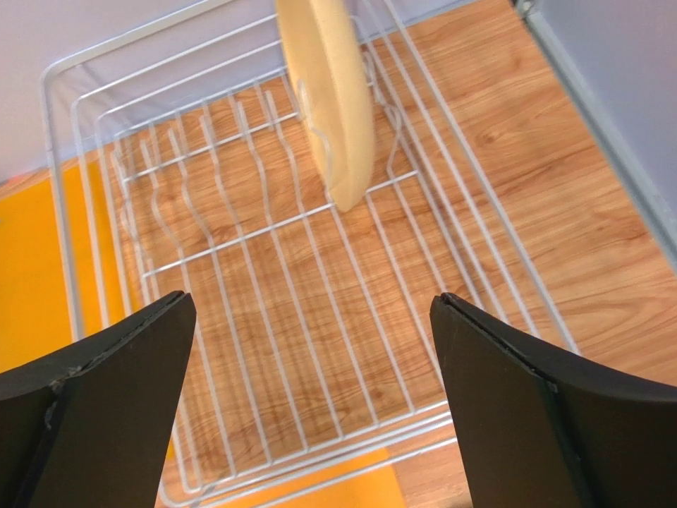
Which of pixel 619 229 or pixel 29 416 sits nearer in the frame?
pixel 29 416

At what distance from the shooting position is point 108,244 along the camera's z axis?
442 millimetres

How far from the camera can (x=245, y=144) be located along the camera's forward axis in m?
0.459

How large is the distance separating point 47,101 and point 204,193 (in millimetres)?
159

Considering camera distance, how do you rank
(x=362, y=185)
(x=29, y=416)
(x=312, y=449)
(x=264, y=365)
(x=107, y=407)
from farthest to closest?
(x=264, y=365) → (x=312, y=449) → (x=362, y=185) → (x=107, y=407) → (x=29, y=416)

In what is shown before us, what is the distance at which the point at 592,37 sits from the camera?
0.433 meters

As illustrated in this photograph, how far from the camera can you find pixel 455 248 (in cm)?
40.6

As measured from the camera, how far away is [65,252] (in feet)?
1.097

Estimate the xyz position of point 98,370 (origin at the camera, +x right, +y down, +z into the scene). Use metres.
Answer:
(-0.047, 0.023, 0.085)

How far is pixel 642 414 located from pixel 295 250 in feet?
1.233

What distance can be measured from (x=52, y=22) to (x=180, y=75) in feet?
0.387

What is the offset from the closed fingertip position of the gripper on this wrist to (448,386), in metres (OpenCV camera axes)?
(0.042, 0.022, -0.015)

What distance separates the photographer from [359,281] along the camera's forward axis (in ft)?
1.343

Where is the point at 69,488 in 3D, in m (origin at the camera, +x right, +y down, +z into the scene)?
(-0.046, 0.040, 0.075)

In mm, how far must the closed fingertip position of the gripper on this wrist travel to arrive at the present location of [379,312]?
257

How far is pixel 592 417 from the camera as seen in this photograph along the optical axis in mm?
66

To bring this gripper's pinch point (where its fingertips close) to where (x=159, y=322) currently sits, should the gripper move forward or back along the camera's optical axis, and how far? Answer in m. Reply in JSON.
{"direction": "back", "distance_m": 0.031}

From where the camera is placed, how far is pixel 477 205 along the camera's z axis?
0.417 meters

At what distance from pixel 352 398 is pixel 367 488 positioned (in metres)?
0.069

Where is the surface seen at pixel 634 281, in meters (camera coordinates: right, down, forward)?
(0.242, 0.022, 0.385)

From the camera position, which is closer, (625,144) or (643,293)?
(643,293)

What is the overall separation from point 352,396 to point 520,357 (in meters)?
0.309

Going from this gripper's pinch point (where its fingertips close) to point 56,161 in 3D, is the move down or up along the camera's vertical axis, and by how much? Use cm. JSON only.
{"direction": "up", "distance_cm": 9.4}

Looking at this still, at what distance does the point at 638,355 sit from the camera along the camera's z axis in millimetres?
370

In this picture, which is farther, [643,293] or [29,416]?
[643,293]

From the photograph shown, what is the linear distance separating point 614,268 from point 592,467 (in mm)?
377

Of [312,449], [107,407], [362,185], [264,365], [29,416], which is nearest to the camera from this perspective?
[29,416]
